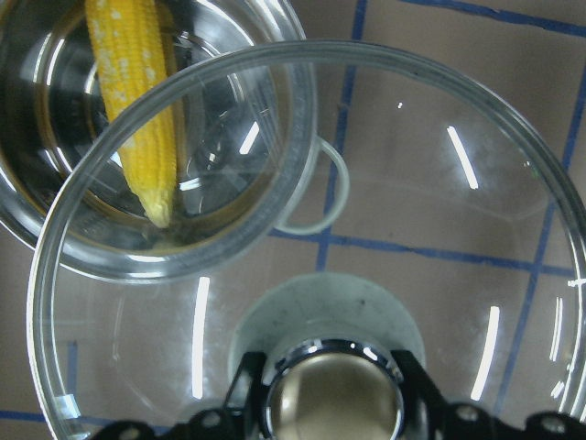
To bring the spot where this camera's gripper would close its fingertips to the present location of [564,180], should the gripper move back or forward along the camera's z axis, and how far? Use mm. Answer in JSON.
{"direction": "forward", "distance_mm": 21}

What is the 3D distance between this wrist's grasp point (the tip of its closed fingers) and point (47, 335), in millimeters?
118

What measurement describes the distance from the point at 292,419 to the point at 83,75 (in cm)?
34.1

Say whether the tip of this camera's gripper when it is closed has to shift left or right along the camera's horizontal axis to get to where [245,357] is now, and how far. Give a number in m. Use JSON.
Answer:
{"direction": "left", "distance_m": 0.029}

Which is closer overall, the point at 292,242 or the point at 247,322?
the point at 247,322

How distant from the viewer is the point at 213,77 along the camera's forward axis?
0.576ft

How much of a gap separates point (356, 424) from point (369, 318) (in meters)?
0.036

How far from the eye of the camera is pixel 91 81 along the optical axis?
35.8cm

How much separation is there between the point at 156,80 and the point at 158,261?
0.134m

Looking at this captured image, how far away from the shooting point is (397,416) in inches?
4.95

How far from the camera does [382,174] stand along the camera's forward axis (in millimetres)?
429

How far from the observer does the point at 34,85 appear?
32.8cm

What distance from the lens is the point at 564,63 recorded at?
418 millimetres

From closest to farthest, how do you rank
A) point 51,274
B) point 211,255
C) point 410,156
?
point 51,274 → point 211,255 → point 410,156

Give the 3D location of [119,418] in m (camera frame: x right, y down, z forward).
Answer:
(-0.196, 0.220, 0.462)

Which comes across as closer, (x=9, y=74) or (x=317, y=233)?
(x=9, y=74)

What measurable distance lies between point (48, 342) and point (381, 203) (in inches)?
12.88

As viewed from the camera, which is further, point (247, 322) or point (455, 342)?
point (455, 342)

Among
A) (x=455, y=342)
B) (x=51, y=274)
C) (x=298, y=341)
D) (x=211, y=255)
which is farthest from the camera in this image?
(x=455, y=342)

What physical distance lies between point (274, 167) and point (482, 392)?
1.286ft

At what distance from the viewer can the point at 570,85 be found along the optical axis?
0.423 metres

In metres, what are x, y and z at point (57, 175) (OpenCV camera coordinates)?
(-0.198, -0.034, 0.346)

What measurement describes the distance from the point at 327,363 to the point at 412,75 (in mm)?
119

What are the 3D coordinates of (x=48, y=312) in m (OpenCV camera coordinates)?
(-0.105, 0.040, 0.176)

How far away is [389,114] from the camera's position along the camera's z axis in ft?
1.367

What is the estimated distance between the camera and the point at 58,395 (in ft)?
0.571

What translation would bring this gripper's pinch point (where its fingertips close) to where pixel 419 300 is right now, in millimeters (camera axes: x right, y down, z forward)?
(121, 30, 299)
